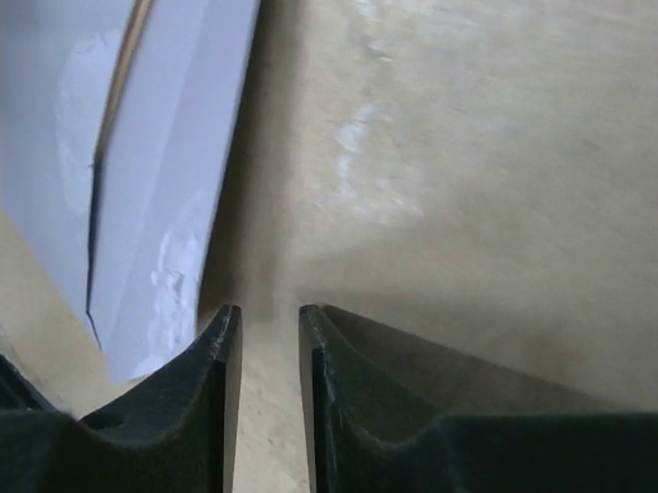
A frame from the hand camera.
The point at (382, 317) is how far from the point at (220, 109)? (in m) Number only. 0.067
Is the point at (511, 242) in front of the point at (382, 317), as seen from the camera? Yes
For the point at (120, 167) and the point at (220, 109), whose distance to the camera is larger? point at (120, 167)
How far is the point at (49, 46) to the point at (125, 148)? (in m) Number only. 0.051
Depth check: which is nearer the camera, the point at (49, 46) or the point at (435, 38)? point at (435, 38)
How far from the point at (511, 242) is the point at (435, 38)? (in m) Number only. 0.041
